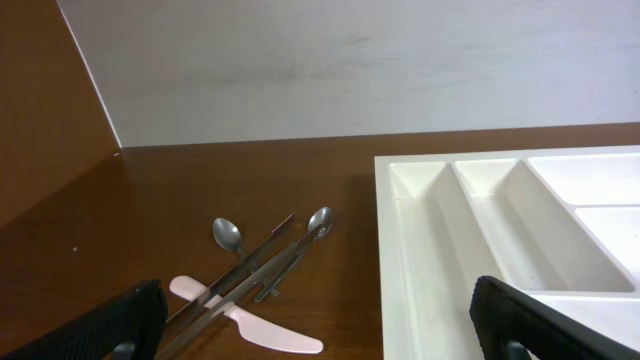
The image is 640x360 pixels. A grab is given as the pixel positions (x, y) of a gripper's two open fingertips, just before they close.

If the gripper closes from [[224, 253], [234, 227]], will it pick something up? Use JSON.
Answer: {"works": true}

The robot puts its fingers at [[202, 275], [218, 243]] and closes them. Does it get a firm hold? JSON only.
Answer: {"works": false, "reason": "finger_hits_object"}

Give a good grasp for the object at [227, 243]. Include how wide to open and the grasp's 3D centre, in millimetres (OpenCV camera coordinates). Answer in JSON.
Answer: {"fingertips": [[199, 239], [258, 238]], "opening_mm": 72, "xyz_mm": [-107, 67, 374]}

